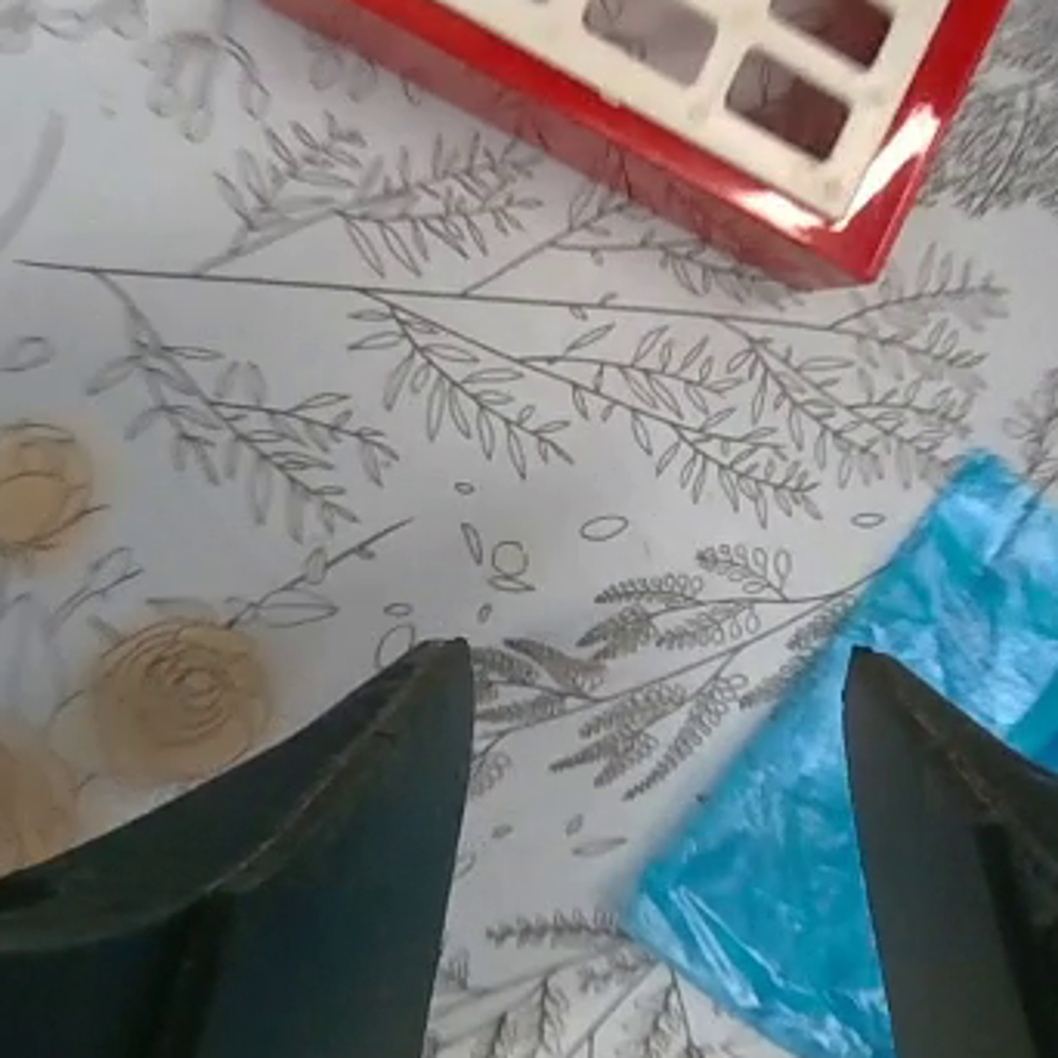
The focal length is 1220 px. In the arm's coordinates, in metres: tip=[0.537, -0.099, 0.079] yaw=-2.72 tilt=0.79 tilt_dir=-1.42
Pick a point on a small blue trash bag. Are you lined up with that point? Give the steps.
Small blue trash bag: pixel (1047, 641)
Where the gripper would land, going straight down: (574, 595)
Gap right in the image ≈ 0.089 m
Gap up in the image ≈ -0.012 m
Image right, in the arm's axes = (cos(yaw), sin(yaw)) = (cos(-2.72), sin(-2.72)) = (-0.912, -0.409)
Image up, in the arm's axes = (-sin(yaw), cos(yaw)) = (0.409, -0.912)
Move = gap right × image right + gap up × image up = 0.089 × (-0.912, -0.409) + (-0.012) × (0.409, -0.912) = (-0.086, -0.025) m
Target = tip + move = (0.537, -0.099) + (-0.086, -0.025) = (0.451, -0.124) m
Distance to move = √((-0.086)² + (-0.025)²) = 0.090 m
Lined up (within 0.02 m)? 0.090 ≥ 0.02, so no
